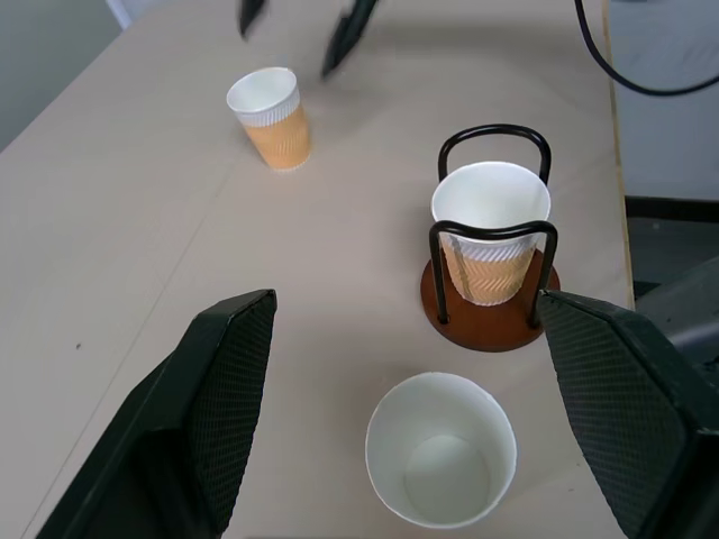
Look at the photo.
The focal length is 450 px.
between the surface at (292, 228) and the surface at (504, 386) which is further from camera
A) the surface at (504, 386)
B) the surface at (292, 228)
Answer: B
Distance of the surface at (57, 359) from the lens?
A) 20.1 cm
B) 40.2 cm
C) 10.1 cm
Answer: B
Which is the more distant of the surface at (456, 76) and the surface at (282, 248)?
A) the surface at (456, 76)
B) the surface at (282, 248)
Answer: A
